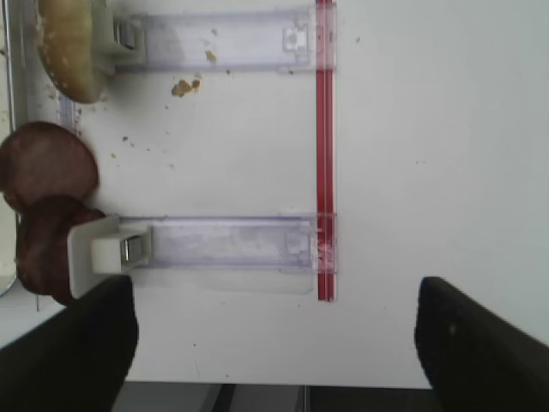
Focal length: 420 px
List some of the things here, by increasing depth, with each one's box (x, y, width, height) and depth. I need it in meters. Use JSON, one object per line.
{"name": "brown round patty", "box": [16, 196, 89, 109], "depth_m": 0.223}
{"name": "white plastic bracket", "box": [91, 0, 54, 76], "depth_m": 0.226}
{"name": "white plastic bracket", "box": [68, 215, 83, 84], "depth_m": 0.227}
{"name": "brown round patty", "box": [0, 122, 99, 90], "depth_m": 0.236}
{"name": "clear plastic strip", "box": [117, 4, 218, 68], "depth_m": 0.256}
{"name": "red strip", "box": [317, 69, 18, 232], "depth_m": 0.257}
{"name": "brown crumb", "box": [172, 80, 21, 18], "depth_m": 0.264}
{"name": "clear plastic strip", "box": [121, 215, 215, 59], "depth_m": 0.266}

